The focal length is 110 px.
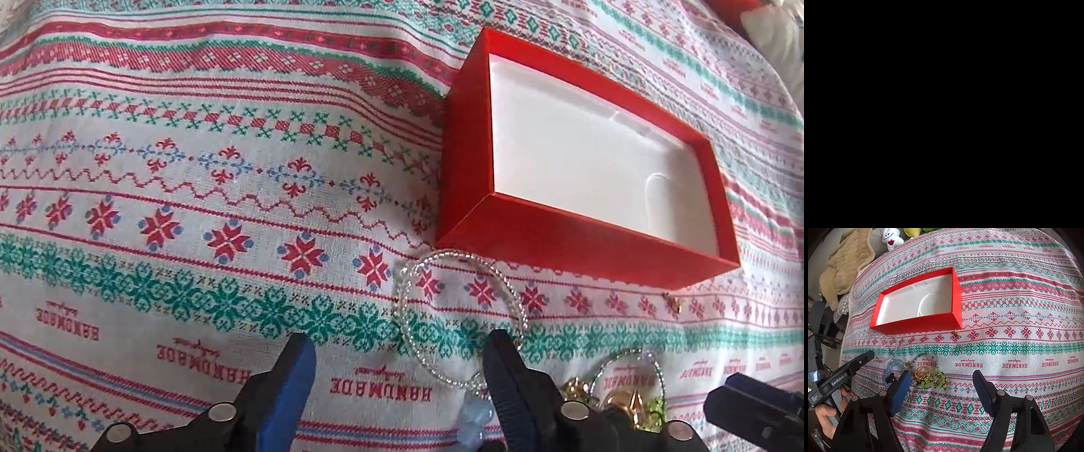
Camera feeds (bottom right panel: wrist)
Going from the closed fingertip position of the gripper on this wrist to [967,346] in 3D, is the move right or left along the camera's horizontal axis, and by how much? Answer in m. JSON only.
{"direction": "right", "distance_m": 0.034}

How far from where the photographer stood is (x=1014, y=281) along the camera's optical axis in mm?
144

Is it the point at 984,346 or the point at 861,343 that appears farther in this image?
the point at 861,343

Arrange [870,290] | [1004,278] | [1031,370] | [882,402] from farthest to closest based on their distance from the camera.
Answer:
[870,290] → [1004,278] → [1031,370] → [882,402]

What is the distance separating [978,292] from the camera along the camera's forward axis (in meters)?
0.176

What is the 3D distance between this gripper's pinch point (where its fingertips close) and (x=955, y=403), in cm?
5.9

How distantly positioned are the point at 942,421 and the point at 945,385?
6.2 centimetres

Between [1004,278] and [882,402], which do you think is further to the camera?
[1004,278]

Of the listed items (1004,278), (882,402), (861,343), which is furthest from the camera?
(861,343)

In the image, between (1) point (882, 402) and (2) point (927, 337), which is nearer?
(1) point (882, 402)

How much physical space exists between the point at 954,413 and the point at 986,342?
4.60 inches

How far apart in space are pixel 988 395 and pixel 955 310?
108 mm

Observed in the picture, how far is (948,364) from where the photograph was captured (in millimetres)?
166

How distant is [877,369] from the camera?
0.723 feet

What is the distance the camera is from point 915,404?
0.162m

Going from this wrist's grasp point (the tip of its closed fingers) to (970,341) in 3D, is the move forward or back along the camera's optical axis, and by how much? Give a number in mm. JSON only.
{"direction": "forward", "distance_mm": 26}

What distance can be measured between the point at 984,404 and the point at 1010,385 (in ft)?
0.284

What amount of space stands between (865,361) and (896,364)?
7.1cm

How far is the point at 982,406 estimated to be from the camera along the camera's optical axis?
0.128m

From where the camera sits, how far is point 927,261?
230 mm

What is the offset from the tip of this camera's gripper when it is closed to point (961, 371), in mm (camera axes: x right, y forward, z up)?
(28, 27, -4)

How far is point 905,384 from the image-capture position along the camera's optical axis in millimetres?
91

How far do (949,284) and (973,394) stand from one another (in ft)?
0.582

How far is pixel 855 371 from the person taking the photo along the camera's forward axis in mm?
125

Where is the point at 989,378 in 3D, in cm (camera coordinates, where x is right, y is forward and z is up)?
(6.9, 14.1, -5.0)

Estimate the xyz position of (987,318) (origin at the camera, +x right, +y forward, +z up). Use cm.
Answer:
(7.4, 16.1, 4.3)

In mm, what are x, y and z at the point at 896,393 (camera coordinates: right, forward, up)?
(-37, 72, -39)
